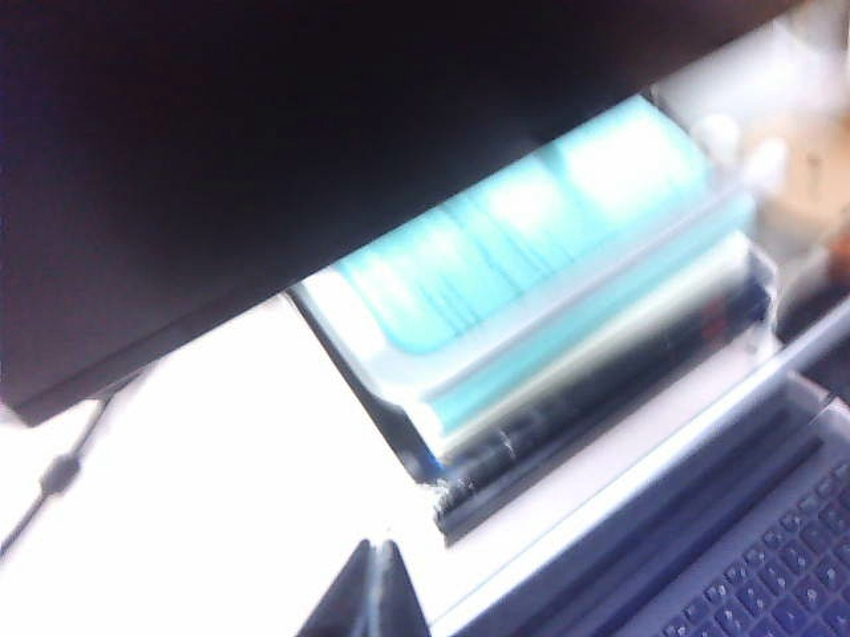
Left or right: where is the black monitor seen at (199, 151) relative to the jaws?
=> left
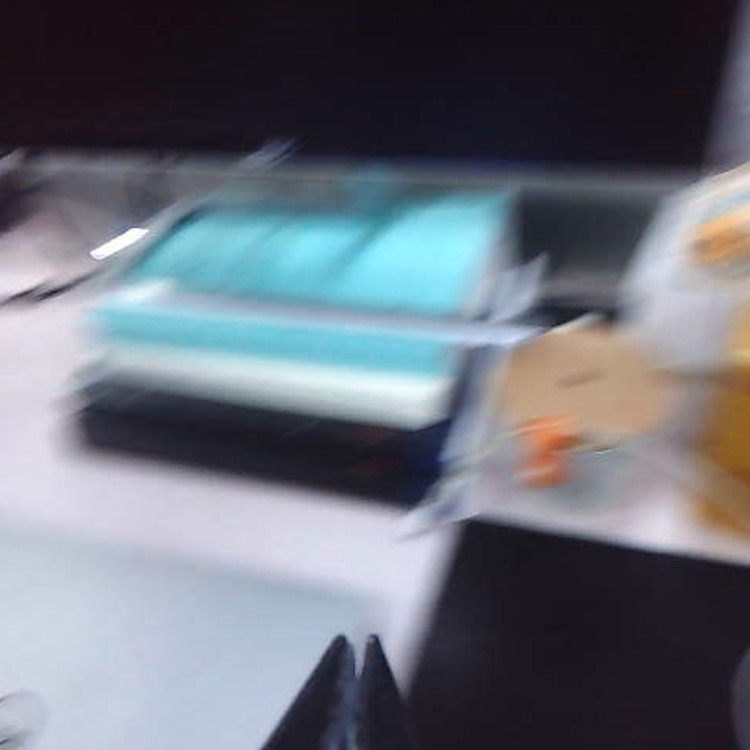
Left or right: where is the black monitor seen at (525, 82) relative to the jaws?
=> right
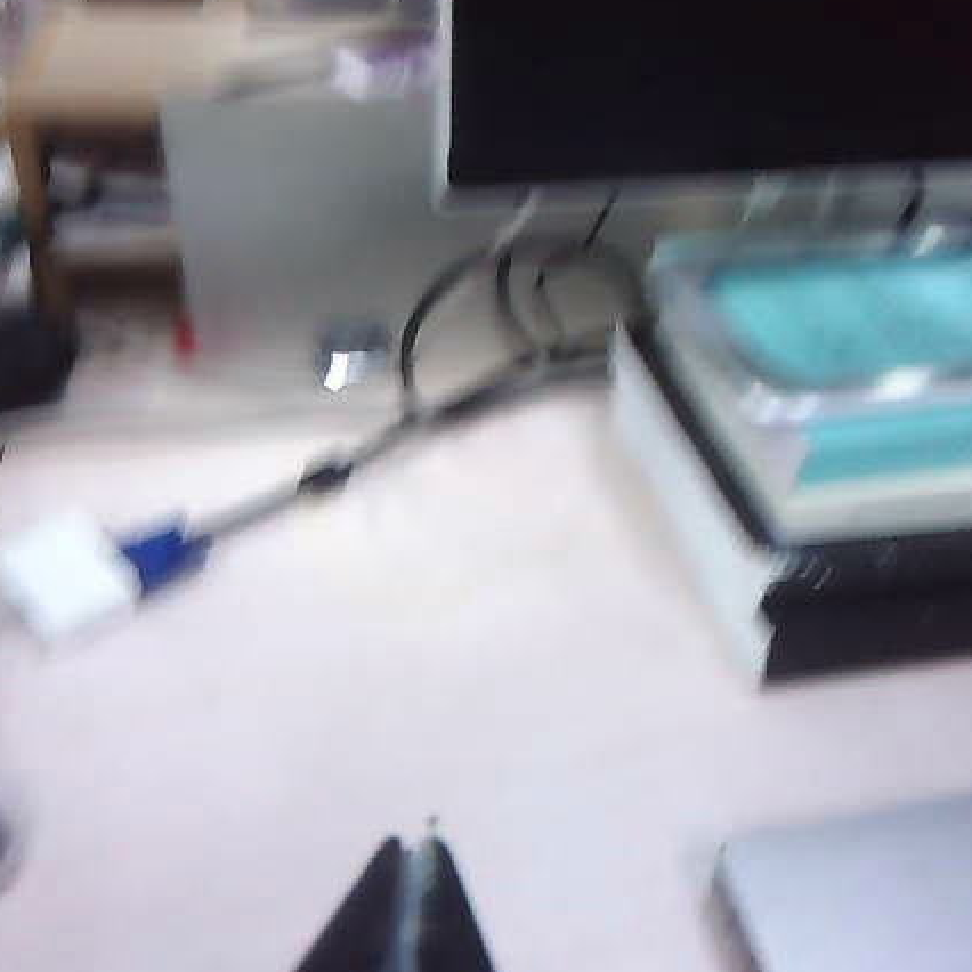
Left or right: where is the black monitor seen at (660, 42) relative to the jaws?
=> right
